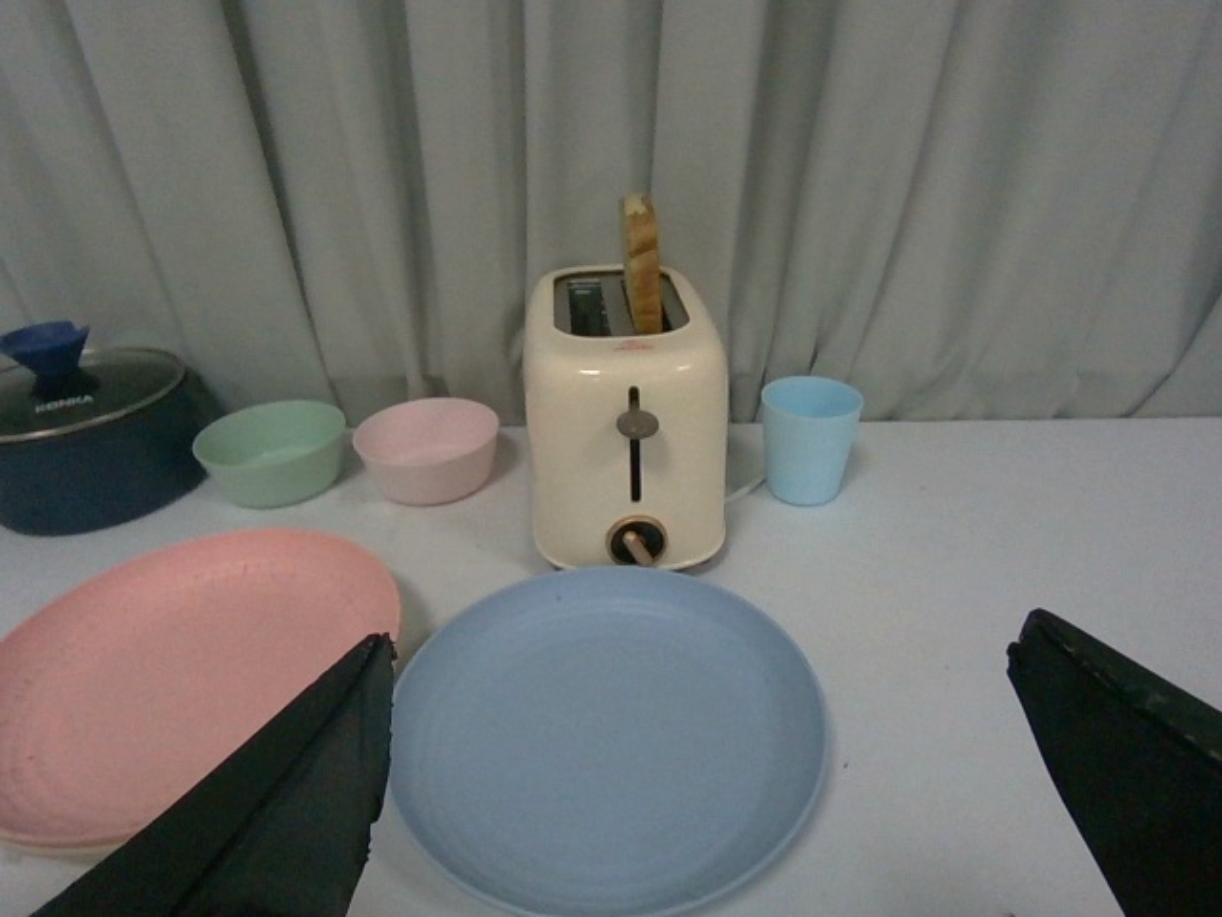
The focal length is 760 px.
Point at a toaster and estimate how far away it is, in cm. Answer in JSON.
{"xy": [625, 405], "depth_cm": 45.1}
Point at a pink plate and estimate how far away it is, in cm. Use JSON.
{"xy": [149, 669], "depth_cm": 45.4}
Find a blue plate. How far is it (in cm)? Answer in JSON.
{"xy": [608, 746], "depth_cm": 40.0}
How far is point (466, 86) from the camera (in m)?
0.544
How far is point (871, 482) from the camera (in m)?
0.636
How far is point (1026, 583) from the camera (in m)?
0.523
